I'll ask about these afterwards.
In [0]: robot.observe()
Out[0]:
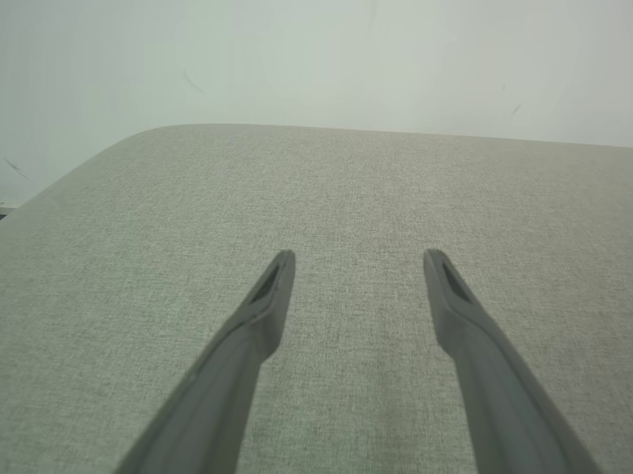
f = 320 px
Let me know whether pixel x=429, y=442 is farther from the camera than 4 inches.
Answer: Yes.
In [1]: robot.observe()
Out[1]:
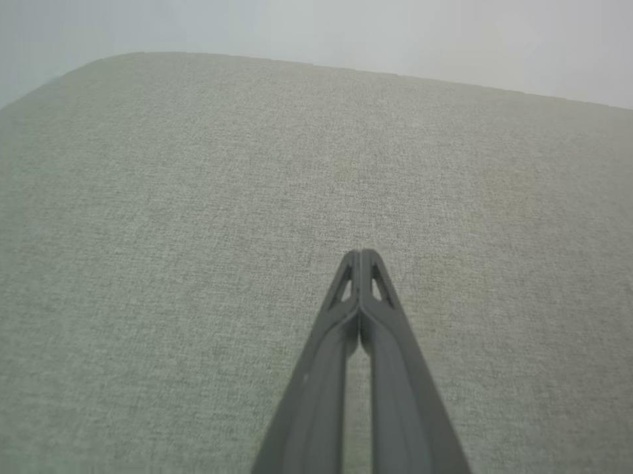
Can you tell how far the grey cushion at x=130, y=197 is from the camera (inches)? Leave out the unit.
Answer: 7.9
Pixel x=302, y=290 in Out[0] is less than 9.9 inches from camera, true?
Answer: Yes.
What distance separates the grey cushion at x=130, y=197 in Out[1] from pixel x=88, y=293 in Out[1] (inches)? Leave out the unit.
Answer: 2.5
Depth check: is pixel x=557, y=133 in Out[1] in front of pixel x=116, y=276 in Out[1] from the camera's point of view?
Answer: No.
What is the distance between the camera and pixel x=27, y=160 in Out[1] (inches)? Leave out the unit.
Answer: 9.1
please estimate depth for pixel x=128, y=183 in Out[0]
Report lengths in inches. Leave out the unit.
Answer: 12.8
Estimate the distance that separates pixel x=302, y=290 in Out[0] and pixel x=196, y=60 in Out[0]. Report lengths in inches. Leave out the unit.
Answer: 22.1
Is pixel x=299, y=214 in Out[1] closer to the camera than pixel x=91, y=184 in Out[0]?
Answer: Yes.
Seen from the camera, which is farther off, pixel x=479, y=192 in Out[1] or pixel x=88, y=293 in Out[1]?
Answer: pixel x=479, y=192 in Out[1]
